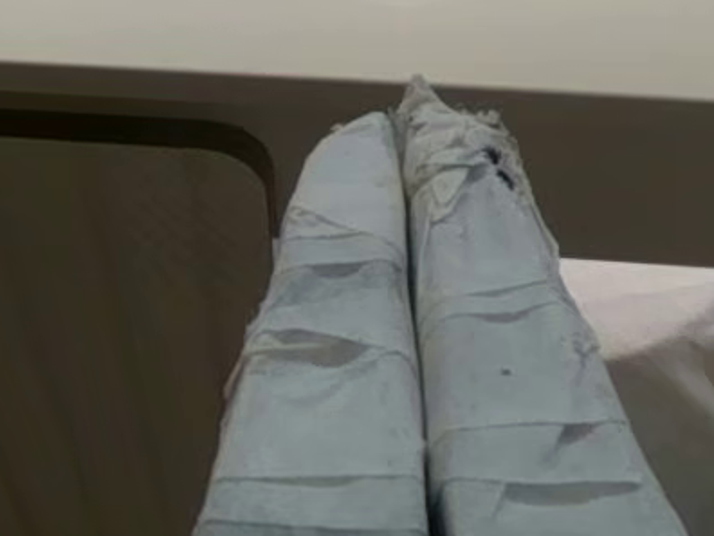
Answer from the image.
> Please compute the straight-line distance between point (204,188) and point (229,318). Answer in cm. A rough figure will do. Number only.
8
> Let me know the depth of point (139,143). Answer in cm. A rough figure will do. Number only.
41
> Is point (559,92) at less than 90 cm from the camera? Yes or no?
yes
